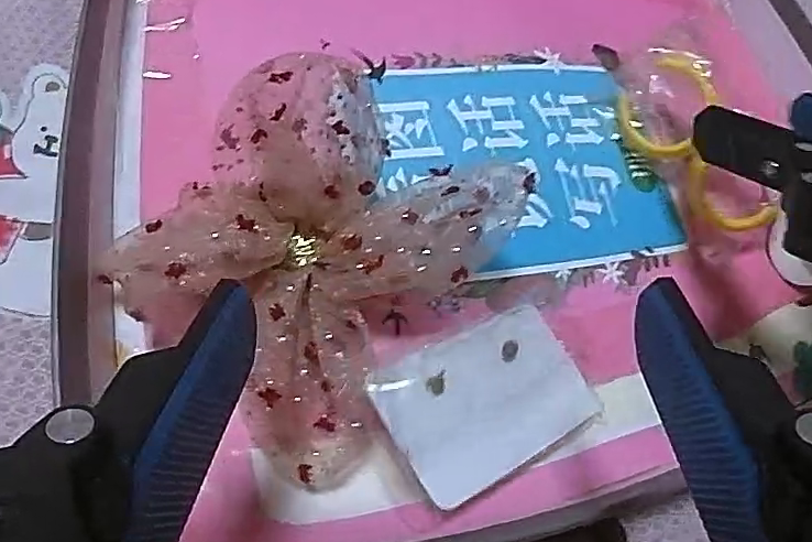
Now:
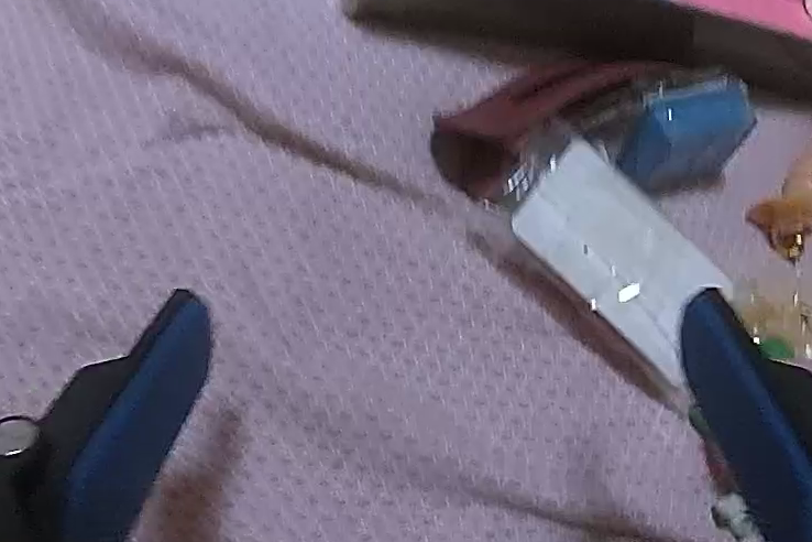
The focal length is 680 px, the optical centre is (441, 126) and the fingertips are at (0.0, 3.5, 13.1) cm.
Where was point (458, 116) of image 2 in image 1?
out of view
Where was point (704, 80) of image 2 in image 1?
out of view
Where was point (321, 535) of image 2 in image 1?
out of view
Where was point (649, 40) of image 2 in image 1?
[542, 538]
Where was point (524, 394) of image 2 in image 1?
out of view
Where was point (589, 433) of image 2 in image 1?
out of view
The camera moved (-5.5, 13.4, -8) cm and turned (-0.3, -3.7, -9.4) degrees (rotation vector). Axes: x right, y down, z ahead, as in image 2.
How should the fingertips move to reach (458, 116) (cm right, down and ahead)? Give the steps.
Match in image 1: out of view, so can't triangulate
Estimated depth ≈ 20.1 cm
Right of the camera = (x - centre x) * depth / focal length = (458 - 441) * 20.1 / 680 = 0.5 cm
Down from the camera = (y - centre y) * depth / focal length = (116 - 126) * 20.1 / 680 = -0.3 cm
Offset = (right, down, depth) - fingertips = (0.5, -0.3, 20.1) - (0.0, 3.5, 13.1) = (0.5, -3.8, 7.0) cm
If I closed now, would that point be between the fingertips? no
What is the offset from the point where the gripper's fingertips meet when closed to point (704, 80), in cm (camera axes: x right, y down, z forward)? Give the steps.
Match in image 1: out of view, so can't triangulate
Estimated depth ≈ 21.4 cm
Right of the camera ≈ 8.8 cm
Down from the camera ≈ -1.5 cm
Offset = (right, down, depth) - fingertips = (8.8, -1.5, 21.4) - (0.0, 3.5, 13.1) = (8.8, -5.0, 8.3) cm
If I closed now, would that point be between the fingertips? no
